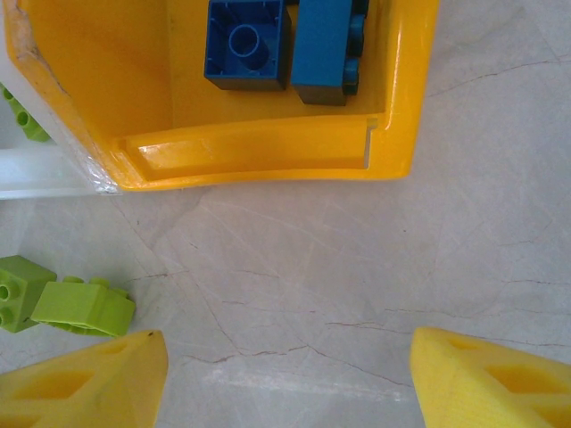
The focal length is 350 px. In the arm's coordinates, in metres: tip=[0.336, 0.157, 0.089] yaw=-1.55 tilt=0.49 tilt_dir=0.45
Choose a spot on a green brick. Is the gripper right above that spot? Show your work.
Green brick: pixel (24, 278)
Spot straight below the gripper: (320, 285)
Offset right in the image ≈ -0.157 m
Offset up in the image ≈ 0.000 m
Image right, in the arm's axes = (cos(yaw), sin(yaw)) = (cos(-1.55), sin(-1.55)) = (0.021, -1.000)
Image up, in the arm's axes = (-sin(yaw), cos(yaw)) = (1.000, 0.021)
Move = offset right * image right + offset up * image up = -0.157 * (0.021, -1.000) + 0.000 * (1.000, 0.021) = (-0.003, 0.157) m
Goal = tip + move = (0.336, 0.157) + (-0.003, 0.157) = (0.333, 0.314) m
Distance to move = sqrt((-0.003)^2 + 0.157^2) = 0.157 m
Lined up (within 0.02 m)? 0.157 >= 0.02, so no
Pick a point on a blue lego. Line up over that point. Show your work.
Blue lego: pixel (330, 33)
Spot straight below the gripper: (320, 285)
Offset right in the image ≈ 0.009 m
Offset up in the image ≈ 0.100 m
Image right, in the arm's axes = (cos(yaw), sin(yaw)) = (cos(-1.55), sin(-1.55)) = (0.021, -1.000)
Image up, in the arm's axes = (-sin(yaw), cos(yaw)) = (1.000, 0.021)
Move = offset right * image right + offset up * image up = 0.009 * (0.021, -1.000) + 0.100 * (1.000, 0.021) = (0.100, -0.007) m
Goal = tip + move = (0.336, 0.157) + (0.100, -0.007) = (0.436, 0.150) m
Distance to move = sqrt(0.100^2 + (-0.007)^2) = 0.100 m
Lined up already (within 0.02 m)? 0.100 >= 0.02, so no
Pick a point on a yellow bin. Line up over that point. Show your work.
Yellow bin: pixel (116, 66)
Spot straight below the gripper: (320, 285)
Offset right in the image ≈ -0.073 m
Offset up in the image ≈ 0.093 m
Image right, in the arm's axes = (cos(yaw), sin(yaw)) = (cos(-1.55), sin(-1.55)) = (0.021, -1.000)
Image up, in the arm's axes = (-sin(yaw), cos(yaw)) = (1.000, 0.021)
Move = offset right * image right + offset up * image up = -0.073 * (0.021, -1.000) + 0.093 * (1.000, 0.021) = (0.091, 0.075) m
Goal = tip + move = (0.336, 0.157) + (0.091, 0.075) = (0.427, 0.232) m
Distance to move = sqrt(0.091^2 + 0.075^2) = 0.118 m
Lined up already (within 0.02 m)? 0.118 >= 0.02, so no
